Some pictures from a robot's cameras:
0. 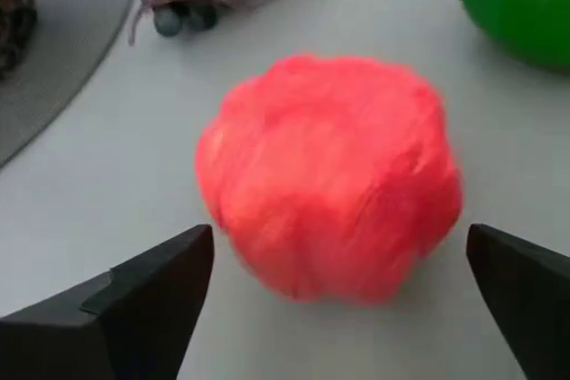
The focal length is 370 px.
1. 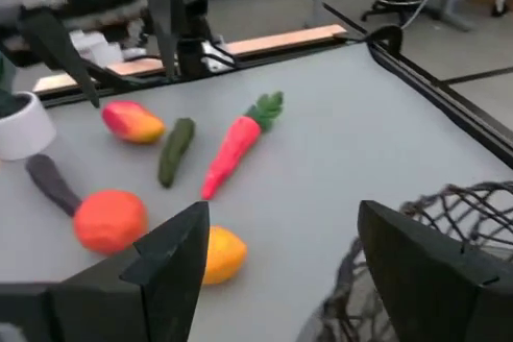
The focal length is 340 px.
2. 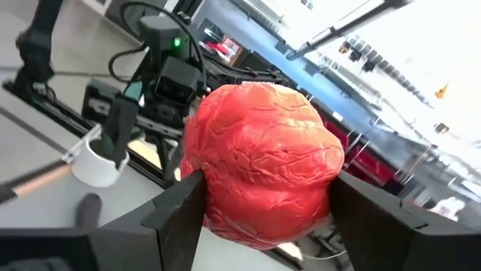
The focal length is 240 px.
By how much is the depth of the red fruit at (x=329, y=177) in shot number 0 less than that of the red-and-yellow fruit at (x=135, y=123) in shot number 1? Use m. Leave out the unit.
0.427

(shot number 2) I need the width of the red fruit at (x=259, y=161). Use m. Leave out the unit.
0.068

